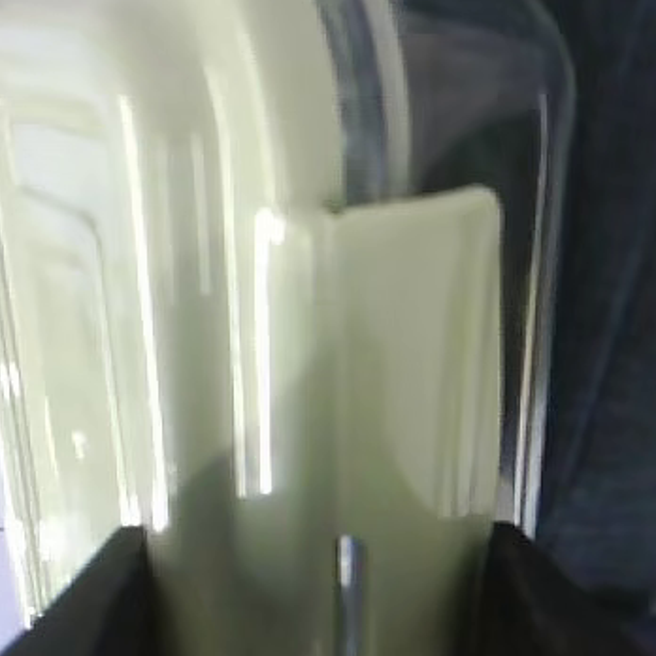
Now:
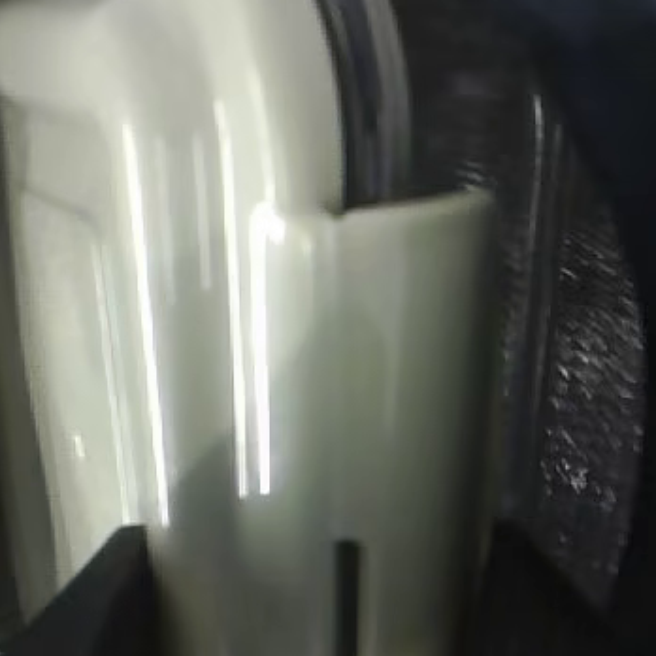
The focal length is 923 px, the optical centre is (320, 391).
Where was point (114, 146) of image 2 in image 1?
moved
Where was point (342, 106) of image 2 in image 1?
moved
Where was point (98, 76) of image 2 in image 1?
moved
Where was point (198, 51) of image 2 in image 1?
moved
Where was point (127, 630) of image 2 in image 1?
on the gripper
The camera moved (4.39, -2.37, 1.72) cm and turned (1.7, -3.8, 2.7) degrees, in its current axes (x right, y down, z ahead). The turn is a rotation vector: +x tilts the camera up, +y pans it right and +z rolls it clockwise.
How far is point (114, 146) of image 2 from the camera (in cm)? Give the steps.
Match in image 1: it moved, so can't triangulate
Depth ≈ 9.0 cm
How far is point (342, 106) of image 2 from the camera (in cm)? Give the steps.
Match in image 1: it moved, so can't triangulate
Depth ≈ 8.6 cm
